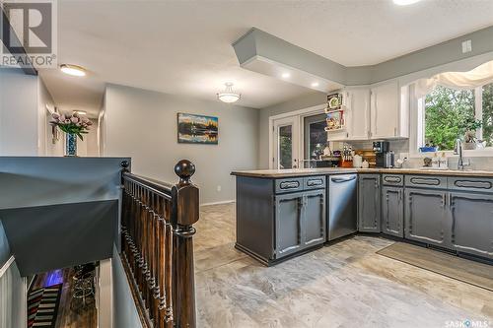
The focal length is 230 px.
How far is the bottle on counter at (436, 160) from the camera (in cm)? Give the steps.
Edge pixels: (436, 152), (435, 168)
True size ≈ 21.1 cm
Size in pixels = √((436 − 435)² + (168 − 152)²) = 16 px
Distance = focal length × true size / size in pixels = 230 × 21.1 / 16 = 303.3 cm
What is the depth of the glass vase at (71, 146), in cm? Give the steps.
Edge pixels: (71, 133), (71, 156)
True size ≈ 24.5 cm
Size in pixels = 156 − 133 = 23 px
Distance = focal length × true size / size in pixels = 230 × 24.5 / 23 = 245.0 cm
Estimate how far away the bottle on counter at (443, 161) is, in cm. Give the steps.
Edge pixels: (443, 151), (443, 169)
True size ≈ 22.9 cm
Size in pixels = 169 − 151 = 18 px
Distance = focal length × true size / size in pixels = 230 × 22.9 / 18 = 292.6 cm
